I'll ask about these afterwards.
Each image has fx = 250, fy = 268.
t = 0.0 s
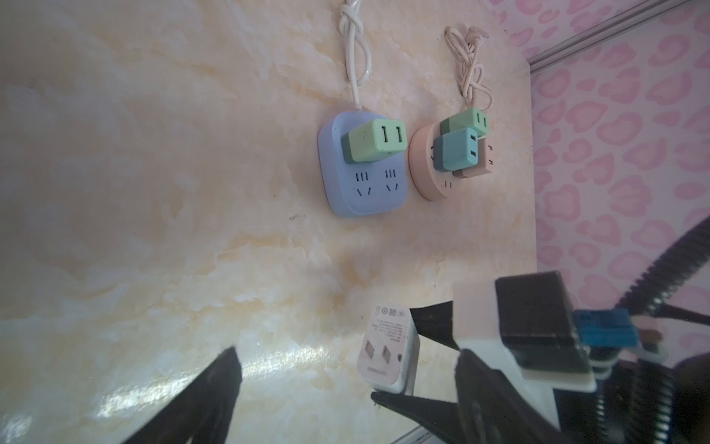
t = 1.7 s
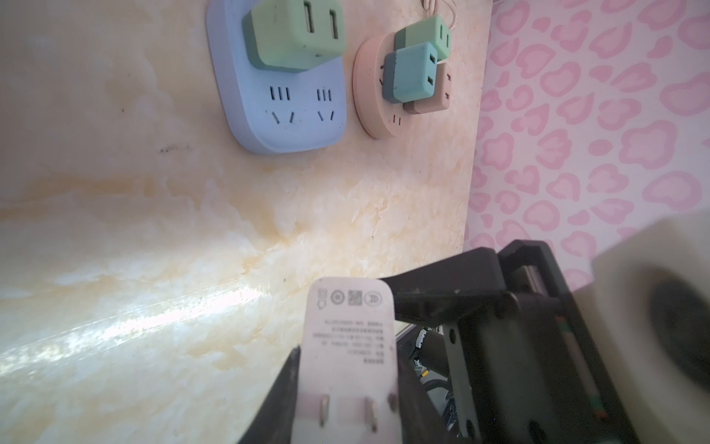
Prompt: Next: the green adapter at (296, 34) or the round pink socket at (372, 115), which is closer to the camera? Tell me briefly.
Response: The green adapter is nearer.

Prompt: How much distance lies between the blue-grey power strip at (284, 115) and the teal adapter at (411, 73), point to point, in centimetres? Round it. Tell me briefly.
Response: I'd say 14 centimetres.

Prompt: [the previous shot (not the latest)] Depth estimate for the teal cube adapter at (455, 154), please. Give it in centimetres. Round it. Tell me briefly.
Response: It's roughly 30 centimetres from the lens.

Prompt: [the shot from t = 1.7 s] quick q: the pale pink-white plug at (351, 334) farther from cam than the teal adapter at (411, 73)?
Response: No

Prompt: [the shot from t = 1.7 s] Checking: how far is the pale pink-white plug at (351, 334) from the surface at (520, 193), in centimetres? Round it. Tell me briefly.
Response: roughly 72 centimetres

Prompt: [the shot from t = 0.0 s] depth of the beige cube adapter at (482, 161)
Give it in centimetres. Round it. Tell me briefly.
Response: Its depth is about 32 centimetres.

